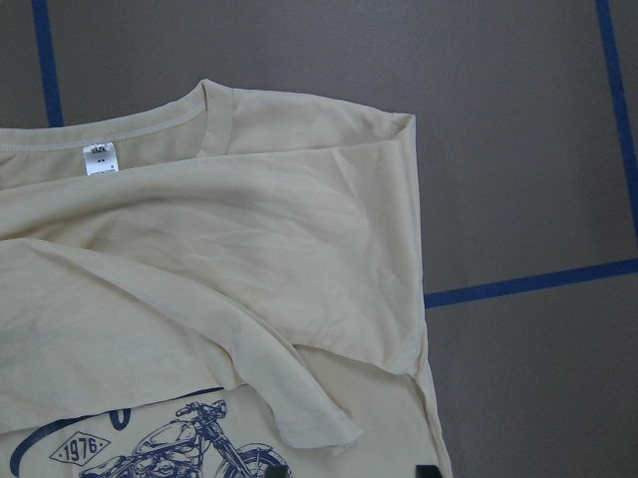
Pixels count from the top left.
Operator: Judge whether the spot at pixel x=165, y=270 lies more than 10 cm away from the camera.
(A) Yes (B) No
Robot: A
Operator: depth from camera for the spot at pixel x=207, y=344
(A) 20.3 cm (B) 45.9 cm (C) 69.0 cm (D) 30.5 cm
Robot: D
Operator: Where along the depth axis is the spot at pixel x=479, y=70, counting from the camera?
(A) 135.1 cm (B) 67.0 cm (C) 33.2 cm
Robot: C
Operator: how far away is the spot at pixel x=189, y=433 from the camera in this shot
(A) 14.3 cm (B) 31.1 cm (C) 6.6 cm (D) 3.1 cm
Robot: B
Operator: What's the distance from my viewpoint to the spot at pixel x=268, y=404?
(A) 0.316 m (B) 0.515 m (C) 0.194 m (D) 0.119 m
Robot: A
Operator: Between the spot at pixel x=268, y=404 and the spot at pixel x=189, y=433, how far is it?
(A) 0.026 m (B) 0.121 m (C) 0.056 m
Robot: C
